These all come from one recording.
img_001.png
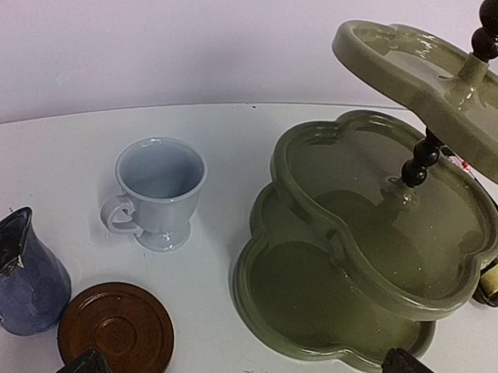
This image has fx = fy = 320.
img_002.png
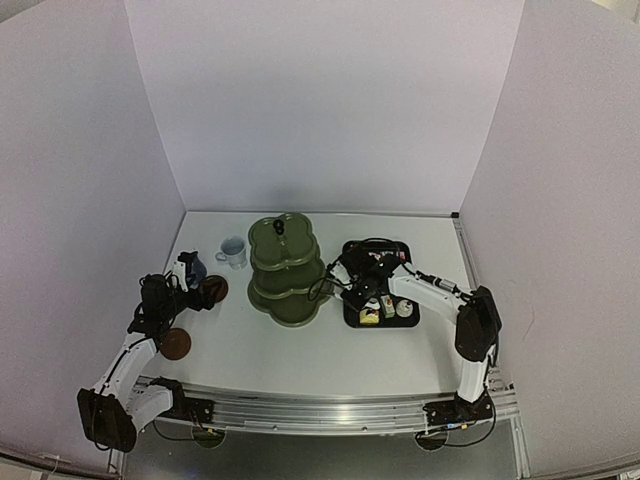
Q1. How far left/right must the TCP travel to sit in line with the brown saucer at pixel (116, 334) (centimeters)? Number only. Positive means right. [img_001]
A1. -12.1

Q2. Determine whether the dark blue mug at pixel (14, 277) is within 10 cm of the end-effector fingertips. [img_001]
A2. no

